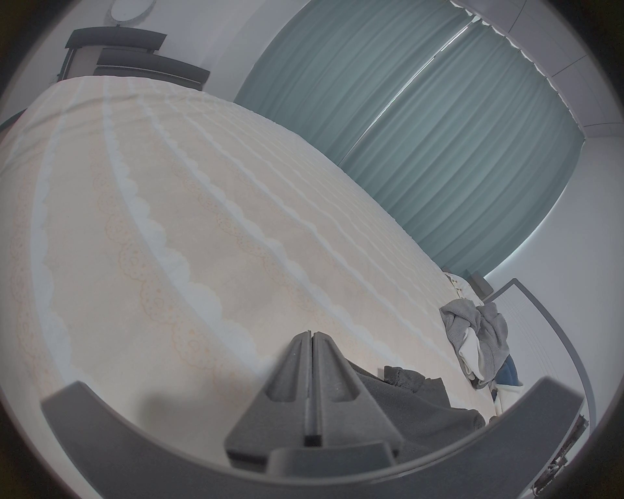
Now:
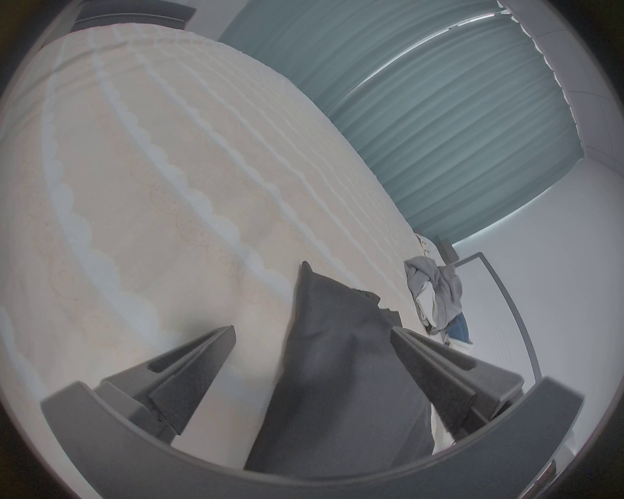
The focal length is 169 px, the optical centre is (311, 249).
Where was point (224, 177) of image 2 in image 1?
[213, 234]
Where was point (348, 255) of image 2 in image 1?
[375, 317]
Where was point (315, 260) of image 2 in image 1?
[331, 333]
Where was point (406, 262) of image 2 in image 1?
[441, 309]
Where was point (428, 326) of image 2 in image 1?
[474, 380]
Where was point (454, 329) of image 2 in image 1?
[501, 373]
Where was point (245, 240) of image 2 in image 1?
[229, 316]
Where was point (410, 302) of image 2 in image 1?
[453, 358]
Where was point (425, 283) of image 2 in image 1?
[466, 330]
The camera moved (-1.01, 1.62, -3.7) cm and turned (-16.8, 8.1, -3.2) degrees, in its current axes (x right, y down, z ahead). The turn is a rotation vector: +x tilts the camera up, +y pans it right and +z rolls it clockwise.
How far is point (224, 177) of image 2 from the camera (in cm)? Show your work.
Match in image 1: (213, 234)
Lens distortion: too large to triangulate
Depth by eye ≈ 13.2 cm
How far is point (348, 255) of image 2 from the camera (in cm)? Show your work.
Match in image 1: (375, 317)
Lens distortion: too large to triangulate
Depth by eye ≈ 23.0 cm
